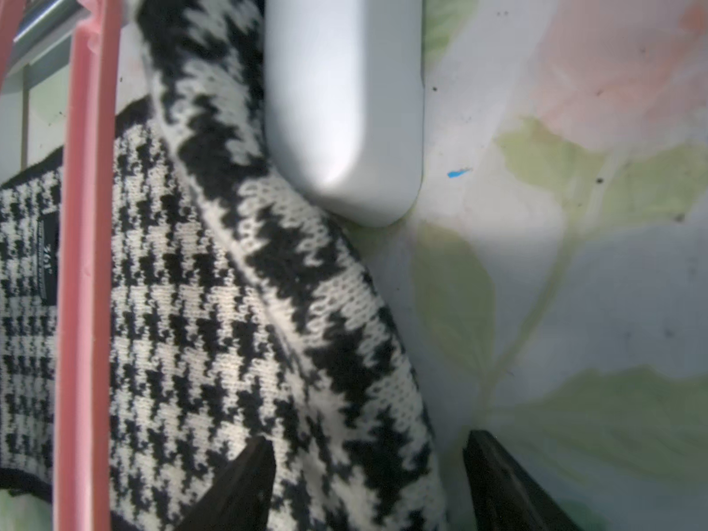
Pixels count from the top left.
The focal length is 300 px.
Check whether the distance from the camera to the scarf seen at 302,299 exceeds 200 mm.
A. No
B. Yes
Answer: A
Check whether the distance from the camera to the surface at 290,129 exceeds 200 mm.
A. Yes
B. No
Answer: B
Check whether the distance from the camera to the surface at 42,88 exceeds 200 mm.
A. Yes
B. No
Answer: A
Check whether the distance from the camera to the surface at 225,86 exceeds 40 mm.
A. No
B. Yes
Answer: B
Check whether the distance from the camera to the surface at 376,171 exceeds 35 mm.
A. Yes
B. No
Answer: A
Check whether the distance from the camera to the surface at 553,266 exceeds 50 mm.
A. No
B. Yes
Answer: B
